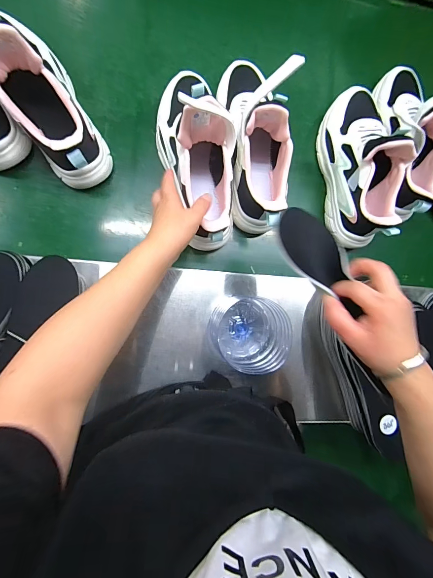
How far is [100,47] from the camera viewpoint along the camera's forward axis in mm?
486

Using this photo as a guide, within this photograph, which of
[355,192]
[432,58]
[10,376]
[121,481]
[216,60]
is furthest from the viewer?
[432,58]

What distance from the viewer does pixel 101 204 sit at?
494mm

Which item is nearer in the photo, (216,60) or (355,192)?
(355,192)

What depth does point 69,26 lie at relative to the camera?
18.52 inches

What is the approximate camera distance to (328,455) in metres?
1.212

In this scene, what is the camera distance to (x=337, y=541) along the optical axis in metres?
0.186

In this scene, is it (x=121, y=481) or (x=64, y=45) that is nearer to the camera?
(x=121, y=481)

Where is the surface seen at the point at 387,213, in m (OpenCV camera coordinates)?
(0.275, -0.122, 0.473)

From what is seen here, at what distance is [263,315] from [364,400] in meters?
0.192

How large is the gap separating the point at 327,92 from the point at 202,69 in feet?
0.754

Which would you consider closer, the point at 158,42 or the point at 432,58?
the point at 158,42

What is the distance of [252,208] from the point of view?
0.462m

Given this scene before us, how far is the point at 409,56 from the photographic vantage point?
1.921 feet

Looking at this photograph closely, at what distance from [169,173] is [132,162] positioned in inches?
4.76

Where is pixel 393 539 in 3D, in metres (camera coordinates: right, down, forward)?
(0.119, 0.168, 0.207)

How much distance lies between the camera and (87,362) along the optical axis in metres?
0.272

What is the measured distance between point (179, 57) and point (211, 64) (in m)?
0.055

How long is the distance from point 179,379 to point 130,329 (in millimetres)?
184

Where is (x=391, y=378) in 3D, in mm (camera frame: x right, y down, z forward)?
(170, 86, 291)

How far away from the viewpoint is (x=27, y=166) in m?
0.474

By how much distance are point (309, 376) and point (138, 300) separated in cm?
39.5

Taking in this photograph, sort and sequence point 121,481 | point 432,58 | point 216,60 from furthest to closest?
point 432,58 > point 216,60 > point 121,481
